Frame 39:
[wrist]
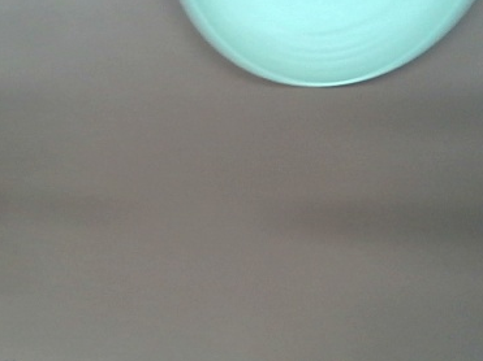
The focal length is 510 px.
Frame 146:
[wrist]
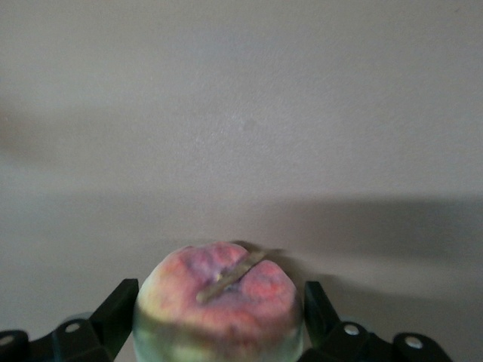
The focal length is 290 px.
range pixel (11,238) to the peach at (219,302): 7.9 inches.
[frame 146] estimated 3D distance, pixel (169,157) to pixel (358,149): 4.5 inches.
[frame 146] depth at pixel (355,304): 6.3 inches.
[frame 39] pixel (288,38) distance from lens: 15.8 inches.
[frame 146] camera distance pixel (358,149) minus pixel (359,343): 2.3 inches.
